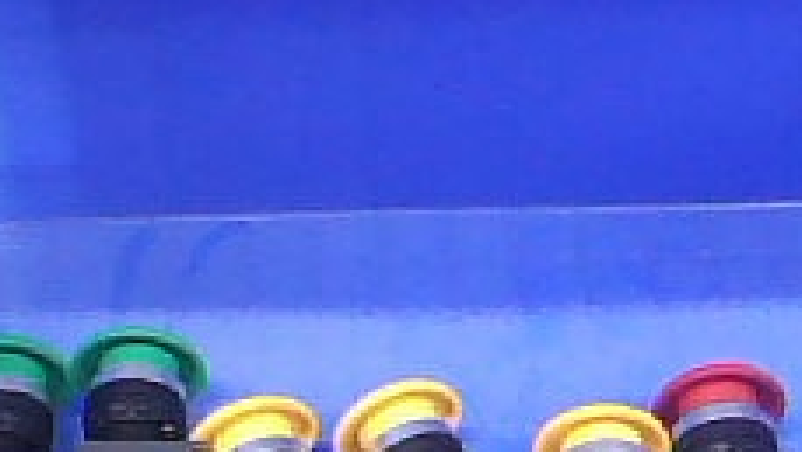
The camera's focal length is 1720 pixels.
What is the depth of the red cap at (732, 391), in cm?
47.8
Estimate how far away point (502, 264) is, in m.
0.56
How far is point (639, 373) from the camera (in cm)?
52.4
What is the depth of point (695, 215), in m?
0.57
